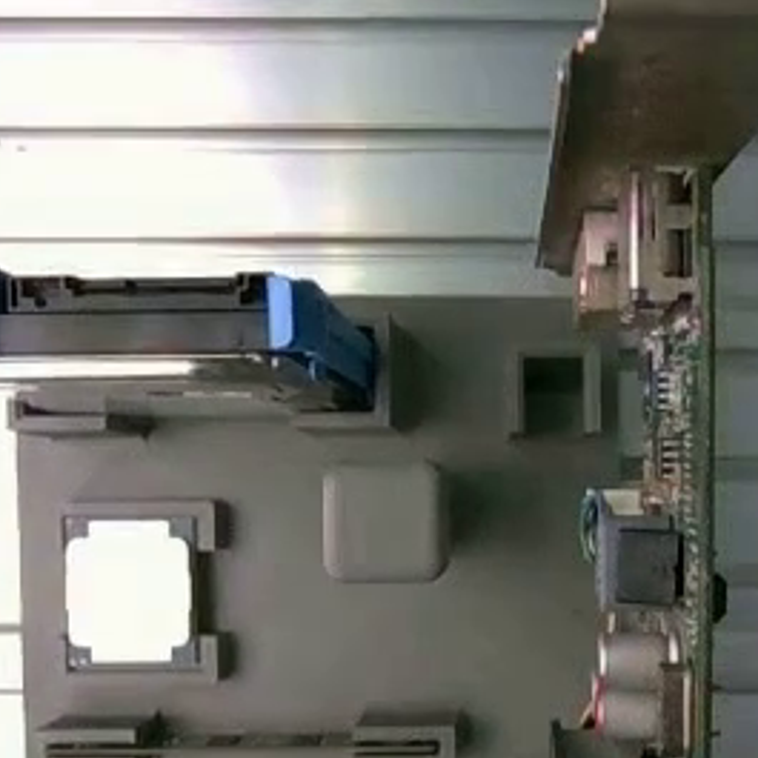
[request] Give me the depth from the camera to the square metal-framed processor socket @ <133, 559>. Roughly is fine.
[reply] Roughly 39 centimeters.
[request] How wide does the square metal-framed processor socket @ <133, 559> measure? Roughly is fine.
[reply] Around 5 centimeters across.
